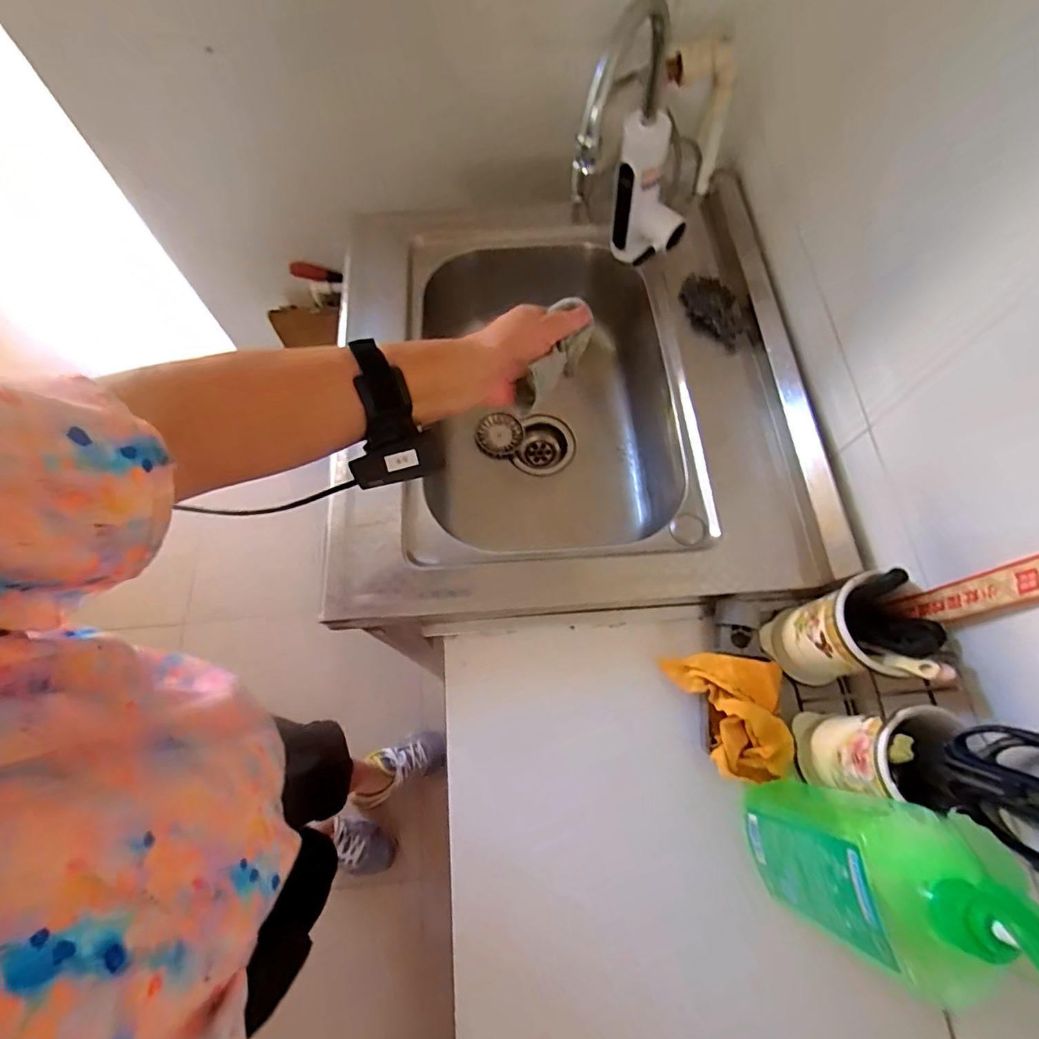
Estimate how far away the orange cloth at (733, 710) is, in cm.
53.0
